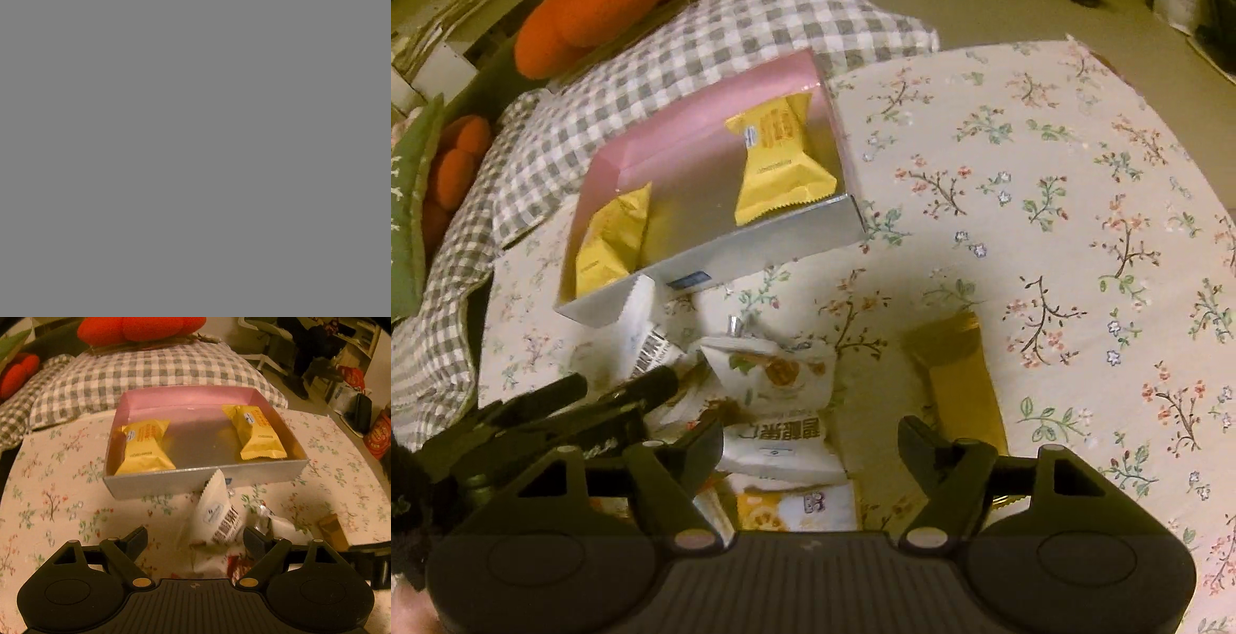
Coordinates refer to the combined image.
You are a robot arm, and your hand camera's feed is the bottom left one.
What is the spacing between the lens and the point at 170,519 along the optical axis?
0.667 ft

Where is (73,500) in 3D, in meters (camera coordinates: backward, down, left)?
(-0.199, 0.019, 0.161)

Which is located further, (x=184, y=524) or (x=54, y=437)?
(x=54, y=437)

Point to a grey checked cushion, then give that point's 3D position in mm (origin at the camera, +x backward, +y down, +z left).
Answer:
[151, 373], at (-296, -216, 85)

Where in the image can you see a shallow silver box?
[170,480]

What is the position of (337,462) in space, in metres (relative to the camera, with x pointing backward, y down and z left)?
(-0.290, -0.049, -0.291)

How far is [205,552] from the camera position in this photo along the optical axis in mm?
186

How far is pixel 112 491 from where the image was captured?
0.634 ft

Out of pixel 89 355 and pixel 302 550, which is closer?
pixel 302 550

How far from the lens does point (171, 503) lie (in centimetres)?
21.4

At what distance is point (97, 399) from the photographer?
0.286 m

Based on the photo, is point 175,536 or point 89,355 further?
point 89,355

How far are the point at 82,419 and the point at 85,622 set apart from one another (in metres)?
0.358

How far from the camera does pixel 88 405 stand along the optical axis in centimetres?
28.6

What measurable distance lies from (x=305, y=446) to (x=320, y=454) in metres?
0.037

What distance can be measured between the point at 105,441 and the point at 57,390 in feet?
0.608

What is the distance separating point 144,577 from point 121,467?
15.0 cm

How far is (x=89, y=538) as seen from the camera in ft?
0.582

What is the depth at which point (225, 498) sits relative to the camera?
6.31 inches
